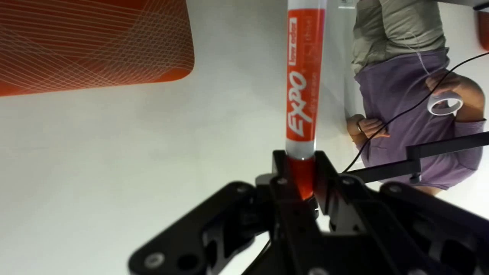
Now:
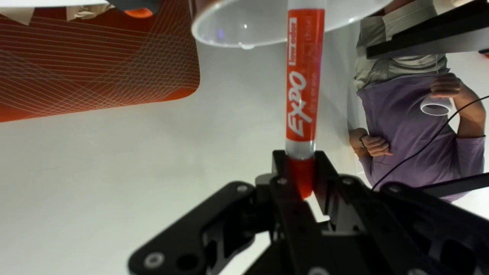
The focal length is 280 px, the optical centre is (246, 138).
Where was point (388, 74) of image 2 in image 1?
[386, 54]
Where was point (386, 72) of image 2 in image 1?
[383, 53]
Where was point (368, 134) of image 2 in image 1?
[366, 117]
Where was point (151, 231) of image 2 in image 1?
[145, 216]
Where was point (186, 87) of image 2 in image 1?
[179, 67]
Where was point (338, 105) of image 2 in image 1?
[336, 93]
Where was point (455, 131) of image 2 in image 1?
[454, 115]
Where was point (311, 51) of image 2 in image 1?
moved
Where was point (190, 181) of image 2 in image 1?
[185, 166]
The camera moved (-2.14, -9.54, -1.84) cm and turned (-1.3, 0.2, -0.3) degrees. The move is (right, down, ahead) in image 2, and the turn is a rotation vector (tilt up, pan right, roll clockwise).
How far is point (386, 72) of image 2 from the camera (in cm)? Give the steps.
Same point in image 1: (383, 53)
Lens distortion: small
Corrected for the turn = (383, 53) rotated by (1.3, -0.2, 0.3) degrees = (383, 47)
Disparity in y = 47 - 72 = -25 px
Pixels from centre = 47 - 138 = -91 px
Depth = (focal length * move down - pixels from centre * move ahead) / disparity = (280 * (-9.54) - (-91) * (-1.84)) / (-25) = (-2671.2 - 167.44) / (-25) = -2838.64 / (-25) = 113.5 cm
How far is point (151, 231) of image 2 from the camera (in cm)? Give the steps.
Same point in image 1: (145, 216)
Lens distortion: small
Corrected for the turn = (145, 216) rotated by (1.3, -0.2, 0.3) degrees = (144, 209)
Disparity in y = 209 - 231 = -22 px
Pixels from centre = 209 - 138 = 71 px
Depth = (focal length * move down - pixels from centre * move ahead) / disparity = (280 * (-9.54) - 71 * (-1.84)) / (-22) = (-2671.2 - (-130.64)) / (-22) = -2540.56 / (-22) = 115.5 cm
